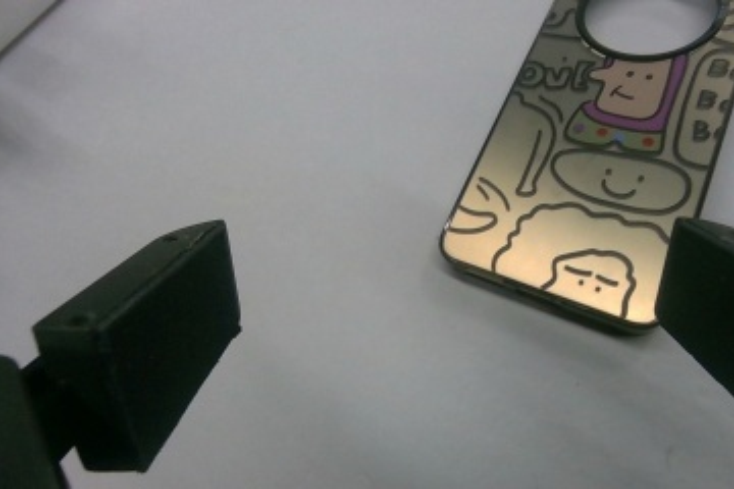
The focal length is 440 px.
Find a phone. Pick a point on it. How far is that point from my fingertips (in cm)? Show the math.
Where the fingertips would meet: pixel (450, 270), depth ≈ 11.2 cm
Phone: pixel (592, 172), depth ≈ 15.7 cm
Forward = object depth - fingertip depth = 15.7 - 11.2 = 4.5 cm
Right of the fingertips ≈ 5.4 cm
Down from the fingertips ≈ -3.2 cm
Total distance = √(forward² + right² + down²) = √(4.5² + 5.4² + (-3.2)²) = 7.7 cm
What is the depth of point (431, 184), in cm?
18.4
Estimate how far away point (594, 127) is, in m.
0.164
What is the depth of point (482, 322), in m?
0.153
